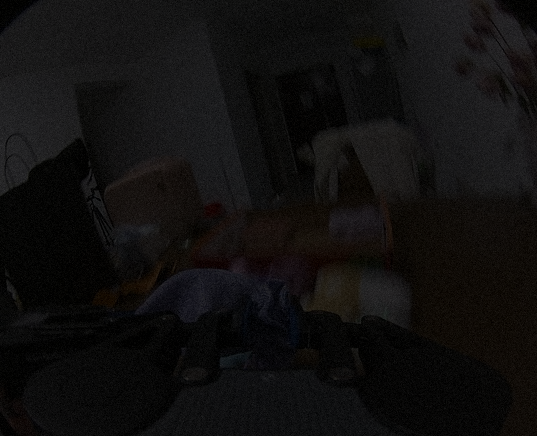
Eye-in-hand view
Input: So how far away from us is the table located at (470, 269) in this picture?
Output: 11.5 in
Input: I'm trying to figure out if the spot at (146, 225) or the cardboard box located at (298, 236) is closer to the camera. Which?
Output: the cardboard box located at (298, 236)
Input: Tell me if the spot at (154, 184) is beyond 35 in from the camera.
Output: no
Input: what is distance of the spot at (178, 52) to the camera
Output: 91.2 in
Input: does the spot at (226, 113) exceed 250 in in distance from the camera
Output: no
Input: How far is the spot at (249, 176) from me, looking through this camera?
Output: 119.8 in
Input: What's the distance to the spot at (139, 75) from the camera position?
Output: 101.4 in
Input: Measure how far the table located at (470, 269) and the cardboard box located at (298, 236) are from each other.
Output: 14.2 in
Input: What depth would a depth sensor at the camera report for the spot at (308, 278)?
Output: 13.0 in
